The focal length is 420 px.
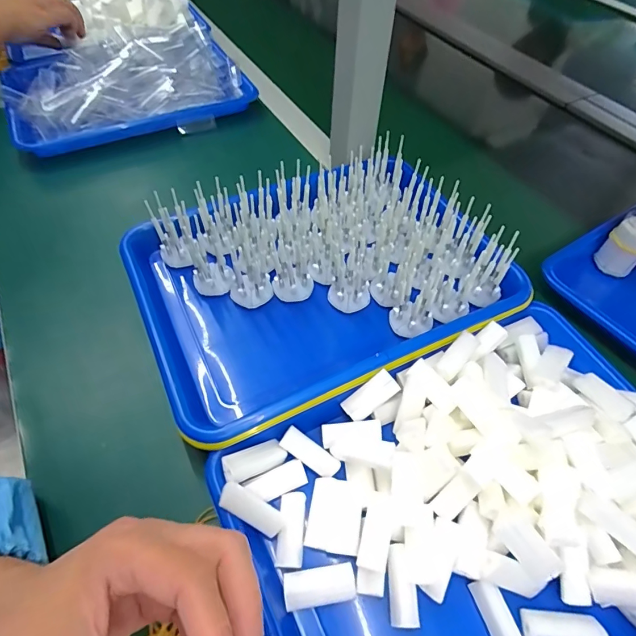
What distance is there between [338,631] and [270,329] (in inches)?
9.09

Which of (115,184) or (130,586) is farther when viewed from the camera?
(115,184)

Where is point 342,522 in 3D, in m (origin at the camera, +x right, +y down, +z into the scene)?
(0.017, 0.142, 0.293)

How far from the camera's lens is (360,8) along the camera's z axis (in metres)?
0.39

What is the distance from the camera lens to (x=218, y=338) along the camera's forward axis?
1.264ft

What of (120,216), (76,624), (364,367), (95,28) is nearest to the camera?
(76,624)

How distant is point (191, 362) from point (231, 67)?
1.669 feet

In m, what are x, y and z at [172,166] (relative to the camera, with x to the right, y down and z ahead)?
(-0.202, -0.210, 0.586)

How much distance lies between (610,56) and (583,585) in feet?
6.28

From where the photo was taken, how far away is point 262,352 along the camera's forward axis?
37.5 centimetres

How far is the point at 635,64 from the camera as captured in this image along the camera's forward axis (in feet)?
5.03

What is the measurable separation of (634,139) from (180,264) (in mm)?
831

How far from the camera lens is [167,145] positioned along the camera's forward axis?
0.59 m

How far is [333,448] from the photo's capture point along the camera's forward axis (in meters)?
0.32

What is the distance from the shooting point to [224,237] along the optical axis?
16.83 inches

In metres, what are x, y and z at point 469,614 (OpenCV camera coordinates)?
(0.097, 0.191, 0.272)

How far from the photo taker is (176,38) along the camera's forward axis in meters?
0.65

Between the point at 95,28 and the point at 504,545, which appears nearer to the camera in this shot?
the point at 504,545

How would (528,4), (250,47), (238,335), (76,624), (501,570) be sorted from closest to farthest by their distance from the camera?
1. (76,624)
2. (501,570)
3. (238,335)
4. (250,47)
5. (528,4)

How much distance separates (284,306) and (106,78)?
0.45 meters

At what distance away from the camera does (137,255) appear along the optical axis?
16.64 inches

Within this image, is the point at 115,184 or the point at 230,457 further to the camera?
the point at 115,184

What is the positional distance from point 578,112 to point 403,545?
30.01 inches
